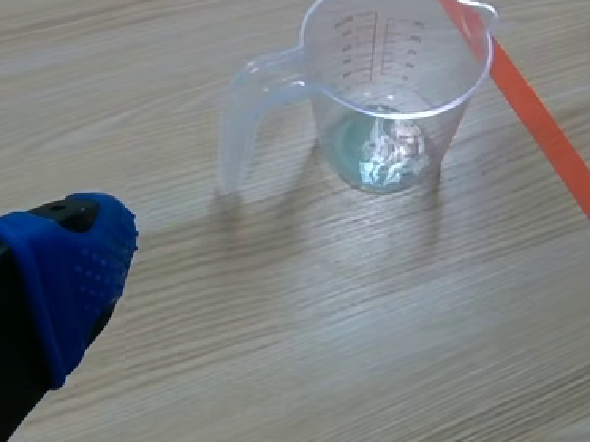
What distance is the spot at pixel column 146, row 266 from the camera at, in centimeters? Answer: It's about 33.1 cm away.
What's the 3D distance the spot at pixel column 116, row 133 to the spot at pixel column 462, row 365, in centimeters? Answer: Somewhere around 23.3 cm.
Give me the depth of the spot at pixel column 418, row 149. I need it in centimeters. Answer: I'd estimate 30.9 cm.
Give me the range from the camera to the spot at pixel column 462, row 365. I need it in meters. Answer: Its depth is about 0.306 m.
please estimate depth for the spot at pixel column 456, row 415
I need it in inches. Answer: Depth: 11.6 in.
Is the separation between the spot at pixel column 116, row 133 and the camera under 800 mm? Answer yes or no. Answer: Yes
